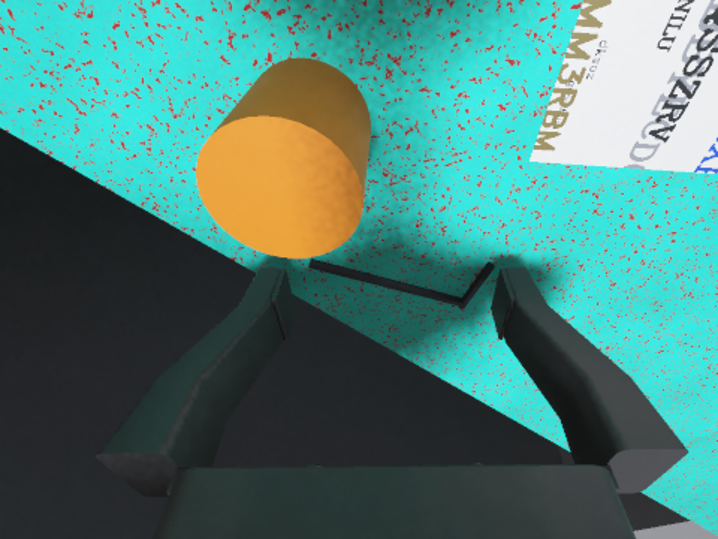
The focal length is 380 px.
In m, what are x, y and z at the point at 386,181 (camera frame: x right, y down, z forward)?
(0.010, -0.028, 0.122)

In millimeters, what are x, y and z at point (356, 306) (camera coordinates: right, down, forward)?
(0, 16, 166)

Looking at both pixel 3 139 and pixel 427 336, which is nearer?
pixel 427 336

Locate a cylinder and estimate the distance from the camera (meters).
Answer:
(289, 162), 0.078 meters

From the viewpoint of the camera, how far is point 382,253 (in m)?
0.14

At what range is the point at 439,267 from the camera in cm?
14.6

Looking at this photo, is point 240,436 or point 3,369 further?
point 240,436

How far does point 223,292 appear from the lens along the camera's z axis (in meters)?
0.43

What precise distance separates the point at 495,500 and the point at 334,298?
106 mm

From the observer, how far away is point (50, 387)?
290 millimetres

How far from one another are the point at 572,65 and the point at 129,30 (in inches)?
4.44

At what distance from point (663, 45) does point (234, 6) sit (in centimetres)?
10.7

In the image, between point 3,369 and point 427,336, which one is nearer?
point 427,336

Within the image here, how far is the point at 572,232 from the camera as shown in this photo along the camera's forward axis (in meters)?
0.13

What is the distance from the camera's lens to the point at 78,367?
12.08 inches

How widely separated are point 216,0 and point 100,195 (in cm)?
37.2

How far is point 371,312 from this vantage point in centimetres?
16.8

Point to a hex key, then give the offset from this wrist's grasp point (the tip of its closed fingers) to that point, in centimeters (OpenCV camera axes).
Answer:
[406,286], offset (0.6, 0.0, 0.9)

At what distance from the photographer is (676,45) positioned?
0.289 feet
